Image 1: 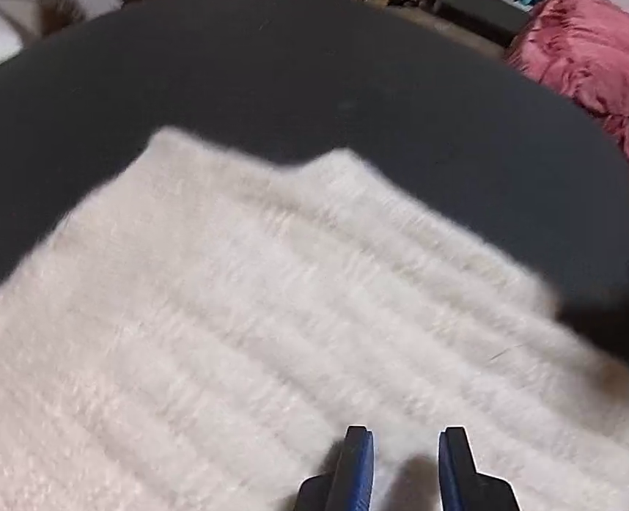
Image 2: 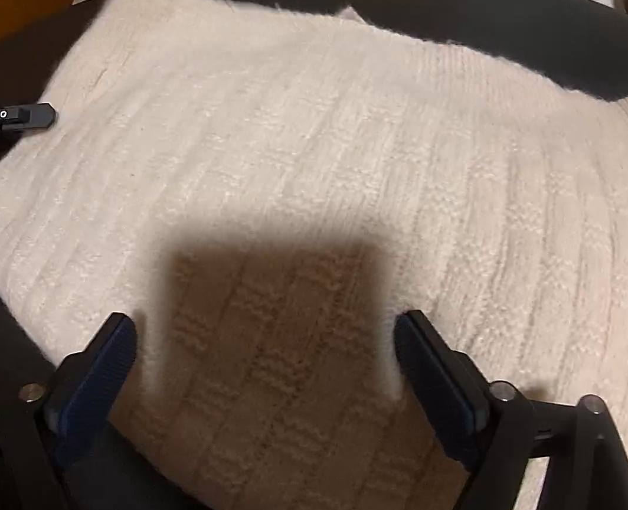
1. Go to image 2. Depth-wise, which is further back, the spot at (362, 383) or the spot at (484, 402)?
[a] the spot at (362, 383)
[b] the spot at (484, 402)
[a] the spot at (362, 383)
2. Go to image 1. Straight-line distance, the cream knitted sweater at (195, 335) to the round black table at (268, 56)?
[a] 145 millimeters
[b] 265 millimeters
[b] 265 millimeters
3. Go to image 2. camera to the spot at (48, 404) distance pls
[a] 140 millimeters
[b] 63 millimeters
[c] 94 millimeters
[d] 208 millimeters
[b] 63 millimeters
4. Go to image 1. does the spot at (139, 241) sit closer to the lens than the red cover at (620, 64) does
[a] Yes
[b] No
[a] Yes
